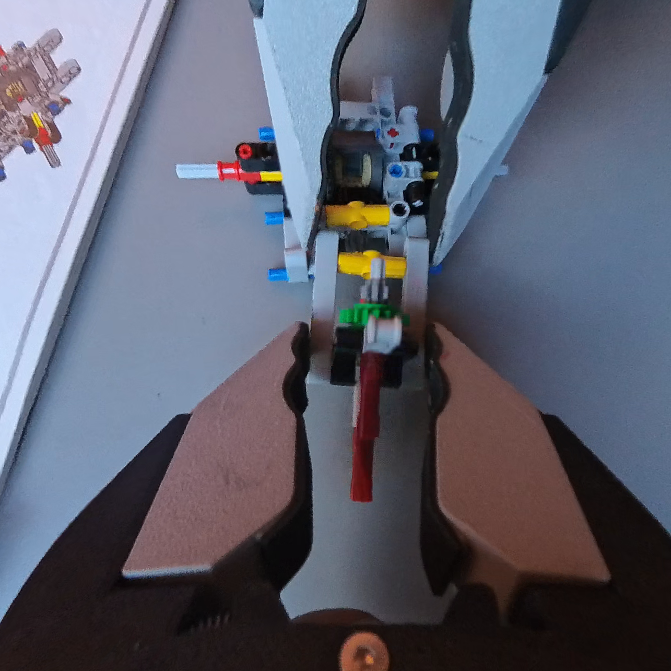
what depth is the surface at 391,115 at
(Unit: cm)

Estimated at 17.9 centimetres.

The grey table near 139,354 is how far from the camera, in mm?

Roughly 173 millimetres.

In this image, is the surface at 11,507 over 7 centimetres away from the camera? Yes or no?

Yes.

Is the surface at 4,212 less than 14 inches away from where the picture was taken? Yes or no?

Yes.

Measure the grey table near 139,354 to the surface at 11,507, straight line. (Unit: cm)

6.9 centimetres

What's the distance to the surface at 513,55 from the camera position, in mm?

Maybe 123 millimetres.

